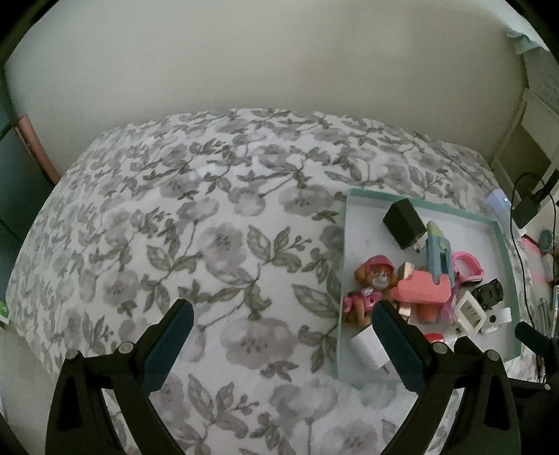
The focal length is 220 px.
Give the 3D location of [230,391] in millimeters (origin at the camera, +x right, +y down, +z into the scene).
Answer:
(-50, 164, 173)

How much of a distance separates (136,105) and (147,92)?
72 mm

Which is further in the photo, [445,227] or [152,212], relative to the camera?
[152,212]

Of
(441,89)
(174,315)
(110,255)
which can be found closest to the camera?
(174,315)

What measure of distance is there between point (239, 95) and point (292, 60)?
6.41 inches

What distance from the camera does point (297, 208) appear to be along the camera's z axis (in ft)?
0.98

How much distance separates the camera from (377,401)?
15.6cm

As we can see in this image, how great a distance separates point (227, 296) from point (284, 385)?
4.54 inches

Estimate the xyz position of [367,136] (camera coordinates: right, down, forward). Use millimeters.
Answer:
(181, -191, 402)

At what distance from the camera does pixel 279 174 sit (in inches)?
13.17

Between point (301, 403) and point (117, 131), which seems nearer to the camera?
point (301, 403)

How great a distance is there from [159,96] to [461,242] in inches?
31.36

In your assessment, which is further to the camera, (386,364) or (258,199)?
(258,199)

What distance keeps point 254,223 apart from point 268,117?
0.30m

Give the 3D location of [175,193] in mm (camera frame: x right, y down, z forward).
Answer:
(-172, -58, 332)

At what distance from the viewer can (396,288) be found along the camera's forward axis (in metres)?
0.18

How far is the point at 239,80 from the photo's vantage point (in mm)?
460

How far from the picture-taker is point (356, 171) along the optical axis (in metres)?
0.33

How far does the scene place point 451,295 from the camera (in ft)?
0.59

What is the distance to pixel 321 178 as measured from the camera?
0.33m

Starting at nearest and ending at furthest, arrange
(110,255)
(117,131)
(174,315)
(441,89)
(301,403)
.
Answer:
(174,315), (301,403), (110,255), (441,89), (117,131)

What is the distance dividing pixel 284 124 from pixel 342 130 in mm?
120

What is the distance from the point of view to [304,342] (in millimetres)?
202
